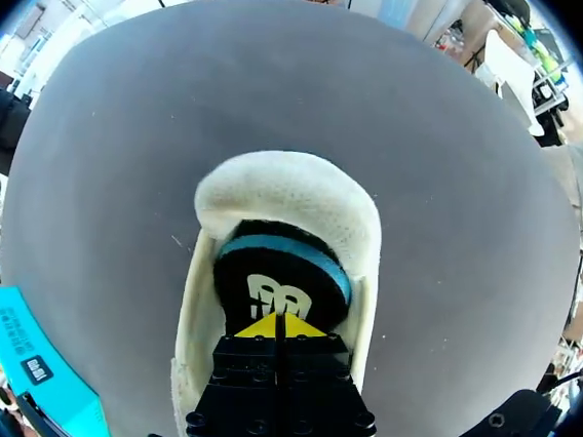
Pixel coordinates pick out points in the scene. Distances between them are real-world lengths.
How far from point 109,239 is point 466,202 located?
352 millimetres

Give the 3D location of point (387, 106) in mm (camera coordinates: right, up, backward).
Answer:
(90, 105, -168)

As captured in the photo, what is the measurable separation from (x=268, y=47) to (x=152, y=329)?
302mm

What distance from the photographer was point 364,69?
0.566 feet

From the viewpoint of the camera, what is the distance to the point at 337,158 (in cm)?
16.3

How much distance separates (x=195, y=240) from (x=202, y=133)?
0.299 ft

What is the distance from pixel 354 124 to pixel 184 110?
0.155 meters

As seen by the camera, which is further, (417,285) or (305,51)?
(305,51)

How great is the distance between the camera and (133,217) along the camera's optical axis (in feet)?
0.526

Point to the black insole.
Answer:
[273,277]

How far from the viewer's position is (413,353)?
0.148 meters

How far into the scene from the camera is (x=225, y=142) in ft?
0.542

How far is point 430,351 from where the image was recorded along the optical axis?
0.147 metres

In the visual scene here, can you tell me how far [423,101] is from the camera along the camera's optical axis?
170mm

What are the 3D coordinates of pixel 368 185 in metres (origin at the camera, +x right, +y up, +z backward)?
(0.061, 0.026, -0.161)

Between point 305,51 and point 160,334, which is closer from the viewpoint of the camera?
point 160,334

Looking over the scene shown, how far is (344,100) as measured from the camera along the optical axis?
0.553 feet
